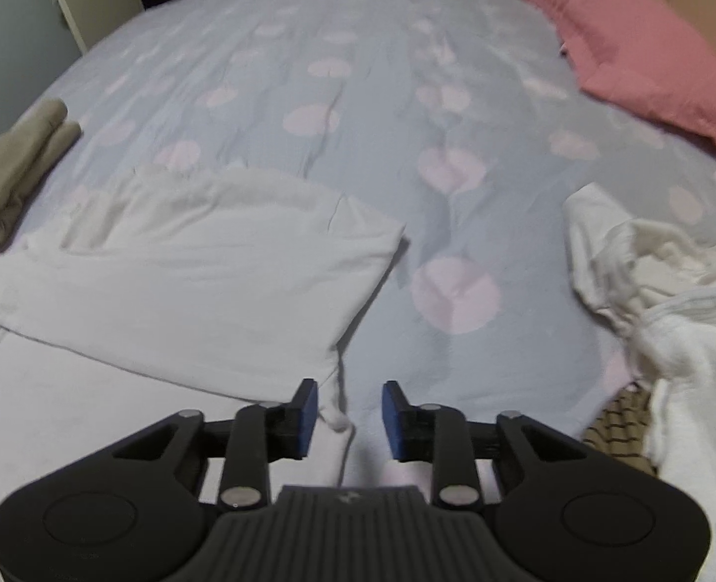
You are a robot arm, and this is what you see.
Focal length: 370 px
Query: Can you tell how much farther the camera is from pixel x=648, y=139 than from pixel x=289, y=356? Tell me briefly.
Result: Approximately 13.8 centimetres.
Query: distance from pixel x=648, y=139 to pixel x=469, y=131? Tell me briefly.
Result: roughly 30.4 centimetres
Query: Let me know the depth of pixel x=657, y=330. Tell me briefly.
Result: Roughly 19.8 centimetres.
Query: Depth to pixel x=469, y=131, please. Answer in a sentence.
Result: Pixel x=469, y=131 sits about 38.9 centimetres away.
